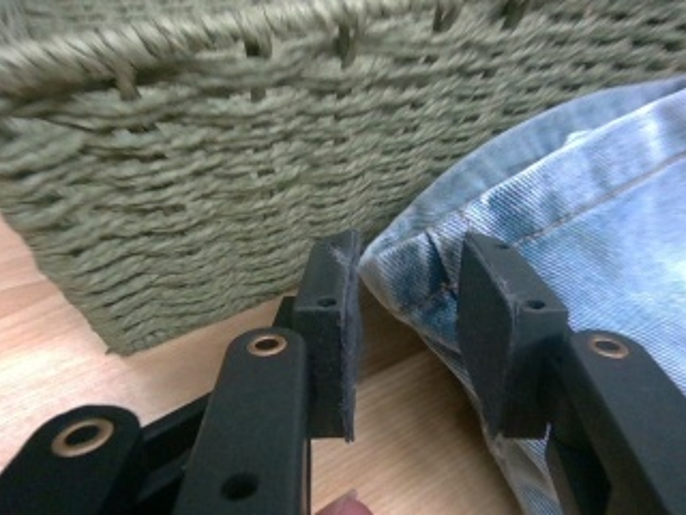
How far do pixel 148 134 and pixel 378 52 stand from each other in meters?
0.06

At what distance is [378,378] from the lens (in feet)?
0.58

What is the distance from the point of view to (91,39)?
0.268 feet

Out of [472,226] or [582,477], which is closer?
[582,477]

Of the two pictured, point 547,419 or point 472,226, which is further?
point 472,226

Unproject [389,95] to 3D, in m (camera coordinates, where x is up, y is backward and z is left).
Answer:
(0.045, -0.128, -0.013)

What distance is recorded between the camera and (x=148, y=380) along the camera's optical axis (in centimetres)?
16.8

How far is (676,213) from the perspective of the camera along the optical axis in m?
0.13

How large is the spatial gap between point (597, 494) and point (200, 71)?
0.10 meters

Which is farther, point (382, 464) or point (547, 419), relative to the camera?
point (382, 464)

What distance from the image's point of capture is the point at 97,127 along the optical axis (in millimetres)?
95

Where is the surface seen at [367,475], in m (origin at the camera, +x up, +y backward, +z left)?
(-0.075, -0.159, -0.009)

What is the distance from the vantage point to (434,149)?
0.16 m

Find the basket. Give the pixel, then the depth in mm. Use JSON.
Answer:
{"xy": [179, 162], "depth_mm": 112}

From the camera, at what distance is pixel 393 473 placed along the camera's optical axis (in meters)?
0.16

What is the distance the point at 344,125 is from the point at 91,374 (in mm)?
124

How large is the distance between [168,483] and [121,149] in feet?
0.23

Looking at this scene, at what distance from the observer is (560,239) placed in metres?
0.11
